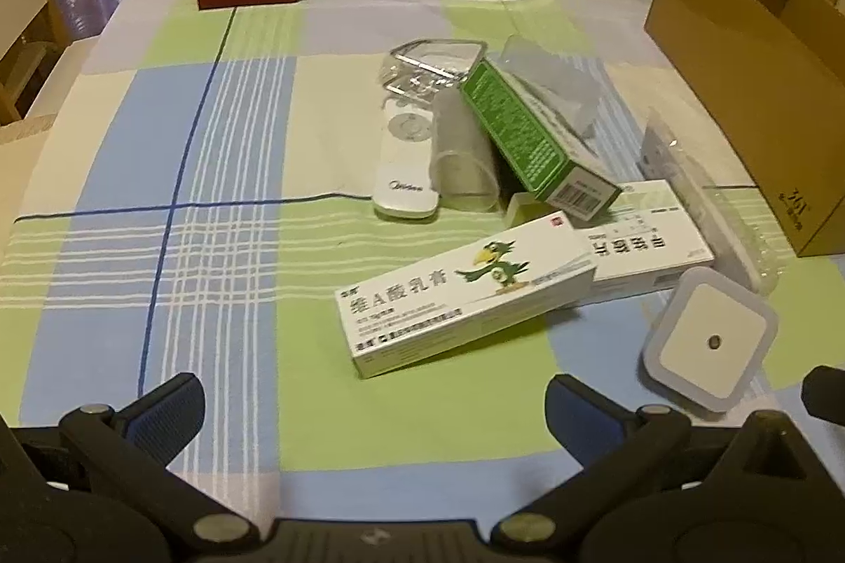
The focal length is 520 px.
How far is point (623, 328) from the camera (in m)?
0.273
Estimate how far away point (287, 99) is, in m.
0.390
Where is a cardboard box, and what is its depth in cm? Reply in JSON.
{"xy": [416, 311], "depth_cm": 24.1}
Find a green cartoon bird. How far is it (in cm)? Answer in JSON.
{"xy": [490, 255], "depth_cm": 25.1}
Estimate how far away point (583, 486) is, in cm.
6.7
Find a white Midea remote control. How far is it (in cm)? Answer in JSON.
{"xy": [405, 195], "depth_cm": 31.4}
